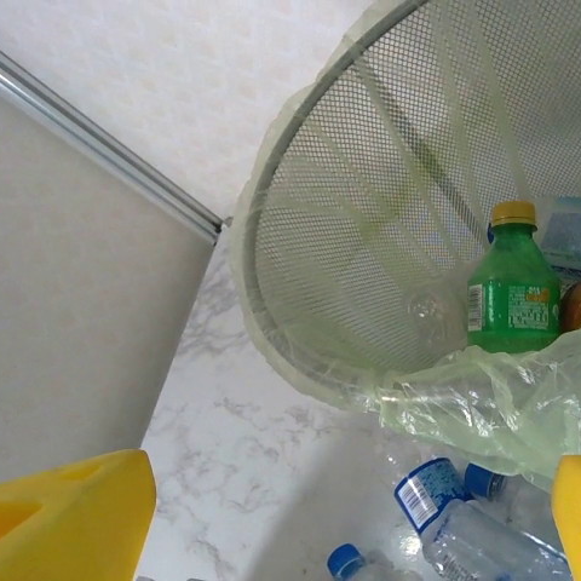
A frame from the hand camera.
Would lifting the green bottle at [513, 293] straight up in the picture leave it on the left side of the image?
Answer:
No.
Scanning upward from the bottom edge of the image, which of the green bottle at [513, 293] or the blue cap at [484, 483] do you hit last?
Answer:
The green bottle.
